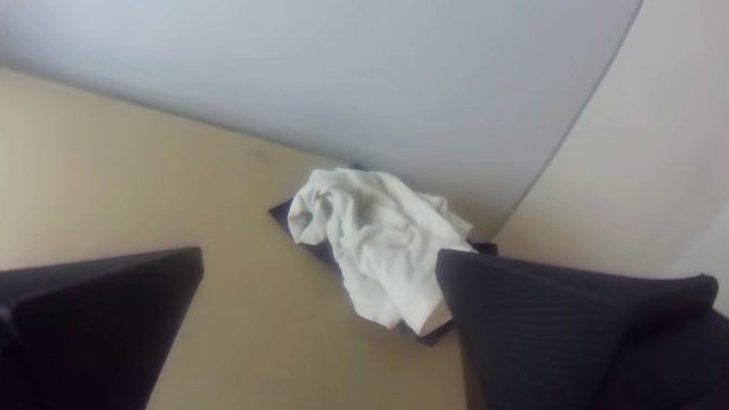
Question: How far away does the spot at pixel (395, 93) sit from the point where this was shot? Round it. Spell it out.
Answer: twenty-seven inches

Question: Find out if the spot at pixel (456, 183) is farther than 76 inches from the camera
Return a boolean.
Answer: false

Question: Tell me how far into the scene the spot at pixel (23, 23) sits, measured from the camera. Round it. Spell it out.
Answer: nineteen inches

